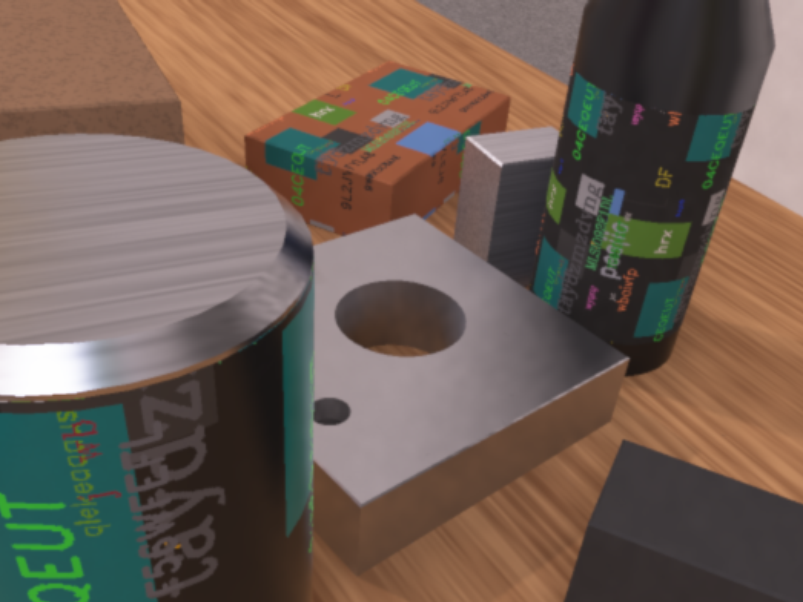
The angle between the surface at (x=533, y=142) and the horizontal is 0 deg.
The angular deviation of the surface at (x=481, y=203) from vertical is 0 deg.
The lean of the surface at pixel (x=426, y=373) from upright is 90 deg.
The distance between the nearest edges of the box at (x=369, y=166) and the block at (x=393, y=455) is 0.7 inches.
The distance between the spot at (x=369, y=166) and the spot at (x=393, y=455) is 6.4 inches.
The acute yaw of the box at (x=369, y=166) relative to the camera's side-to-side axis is 61 deg.
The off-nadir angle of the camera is 56 deg.
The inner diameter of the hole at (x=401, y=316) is 1.7 inches.
